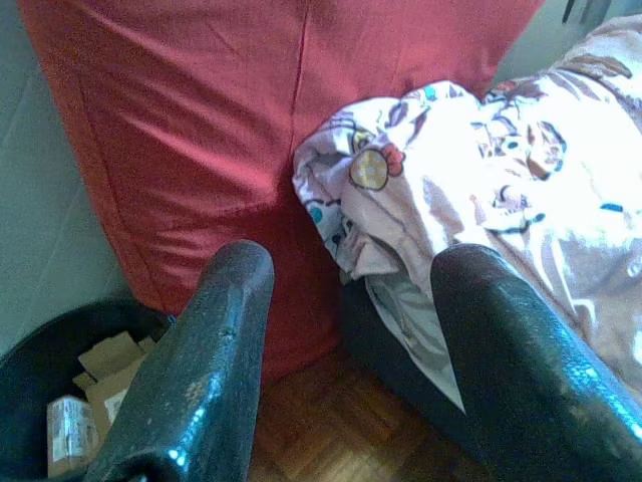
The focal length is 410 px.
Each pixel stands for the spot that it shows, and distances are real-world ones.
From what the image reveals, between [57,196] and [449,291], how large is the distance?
698 mm

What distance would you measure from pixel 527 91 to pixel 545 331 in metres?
1.058

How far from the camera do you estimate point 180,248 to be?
24.86 inches

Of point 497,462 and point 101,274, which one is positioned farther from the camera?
point 101,274

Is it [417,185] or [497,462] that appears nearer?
[497,462]

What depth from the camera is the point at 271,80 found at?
0.538 meters

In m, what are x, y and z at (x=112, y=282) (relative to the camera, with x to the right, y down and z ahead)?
(-0.404, 0.083, 0.790)

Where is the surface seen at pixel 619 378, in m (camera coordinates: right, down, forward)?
(0.329, 0.151, 0.437)

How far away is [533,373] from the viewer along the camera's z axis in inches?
2.37

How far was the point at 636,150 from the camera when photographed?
0.722m

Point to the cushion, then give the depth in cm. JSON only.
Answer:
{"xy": [201, 132], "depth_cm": 51.4}

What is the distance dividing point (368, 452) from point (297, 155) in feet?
1.950

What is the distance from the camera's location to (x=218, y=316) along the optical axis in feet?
0.220

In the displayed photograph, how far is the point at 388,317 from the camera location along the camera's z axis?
728mm

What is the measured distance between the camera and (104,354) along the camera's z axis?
0.783 meters

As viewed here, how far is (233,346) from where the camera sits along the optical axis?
0.209ft

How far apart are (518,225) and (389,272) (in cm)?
19.1

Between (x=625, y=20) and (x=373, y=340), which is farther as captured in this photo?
(x=625, y=20)
